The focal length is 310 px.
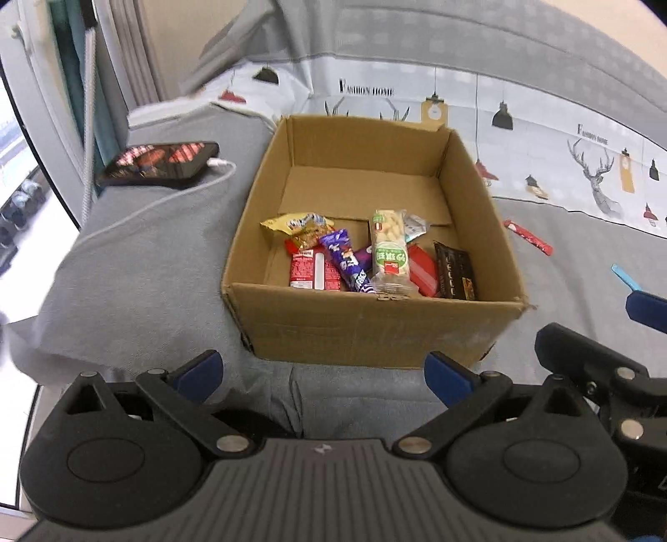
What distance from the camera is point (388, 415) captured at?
0.31m

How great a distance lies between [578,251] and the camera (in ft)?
1.47

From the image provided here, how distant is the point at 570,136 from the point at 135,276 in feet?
2.96

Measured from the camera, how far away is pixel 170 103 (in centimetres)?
40.2

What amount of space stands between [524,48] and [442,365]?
771 mm

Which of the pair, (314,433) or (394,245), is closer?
(314,433)

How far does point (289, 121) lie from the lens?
46.0cm

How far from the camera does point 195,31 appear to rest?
637mm

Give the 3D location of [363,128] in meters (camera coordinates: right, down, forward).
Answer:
(0.063, -0.244, 0.463)

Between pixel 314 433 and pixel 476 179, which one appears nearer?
pixel 314 433

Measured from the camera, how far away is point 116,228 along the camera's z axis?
254 millimetres

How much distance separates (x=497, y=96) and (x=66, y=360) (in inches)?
33.26

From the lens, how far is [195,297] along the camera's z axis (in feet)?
0.81

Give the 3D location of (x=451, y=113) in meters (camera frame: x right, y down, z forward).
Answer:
(0.277, -0.361, 0.572)

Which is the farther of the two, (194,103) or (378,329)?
(194,103)

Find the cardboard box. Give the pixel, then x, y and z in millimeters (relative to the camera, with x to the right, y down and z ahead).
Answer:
(367, 325), at (38, 44, 280)

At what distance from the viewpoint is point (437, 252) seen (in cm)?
38.8

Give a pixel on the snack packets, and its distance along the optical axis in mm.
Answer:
[367, 259], 388 mm

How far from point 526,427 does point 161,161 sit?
387 millimetres
